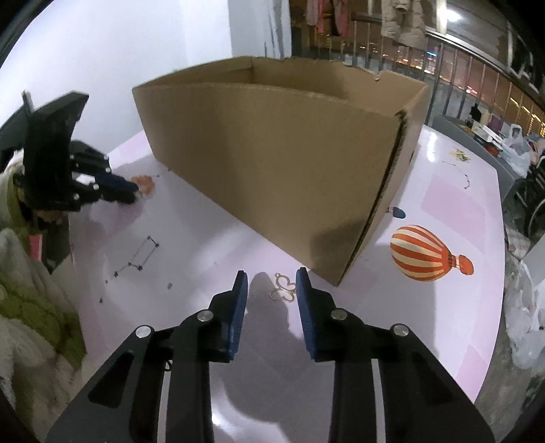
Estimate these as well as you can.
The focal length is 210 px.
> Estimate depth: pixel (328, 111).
In this image, the depth of pixel (328, 111) is roughly 6.1 cm.
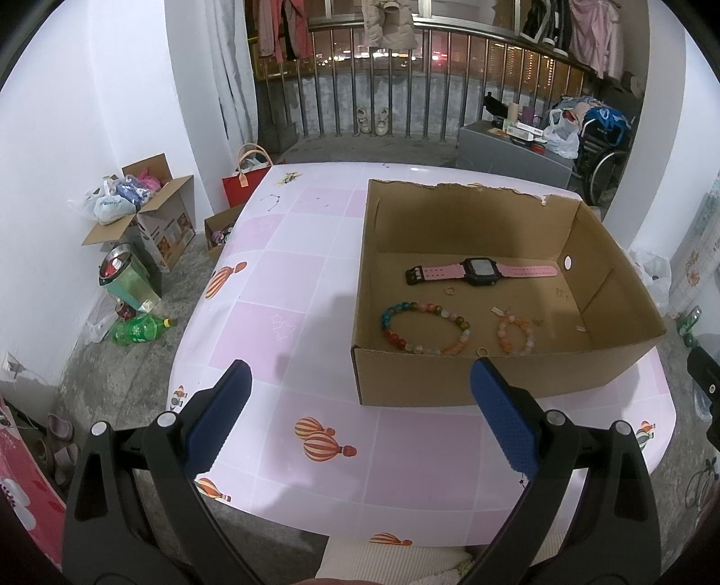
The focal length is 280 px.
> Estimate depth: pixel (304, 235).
In this image, the depth of pixel (304, 235) is roughly 42.1 cm.
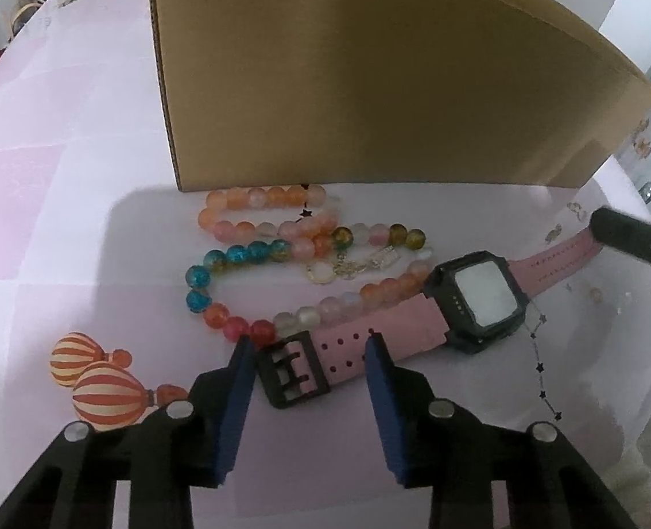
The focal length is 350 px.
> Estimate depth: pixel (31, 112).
In this image, the depth of pixel (31, 112) is roughly 16.6 cm.
